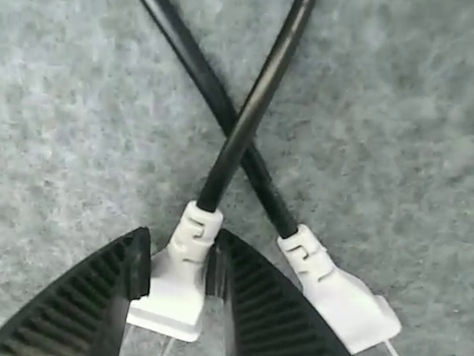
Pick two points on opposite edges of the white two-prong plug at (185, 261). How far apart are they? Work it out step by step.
Physical span ≈ 3.8 cm
Endpoints: (160, 332), (204, 211)
Span in the image = √((204 − 160)² + (332 − 211)²) = 129 px
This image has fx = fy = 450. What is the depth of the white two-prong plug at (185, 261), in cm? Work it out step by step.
Depth = focal length × physical span ÷ span in the image = 450 × 3.8 ÷ 129 = 13.3 cm
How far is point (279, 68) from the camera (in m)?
0.112
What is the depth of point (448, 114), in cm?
11.8
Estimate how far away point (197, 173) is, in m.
0.125
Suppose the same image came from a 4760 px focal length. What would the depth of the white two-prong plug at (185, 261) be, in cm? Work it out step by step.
Depth = focal length × physical span ÷ span in the image = 4760 × 3.8 ÷ 129 = 140.2 cm
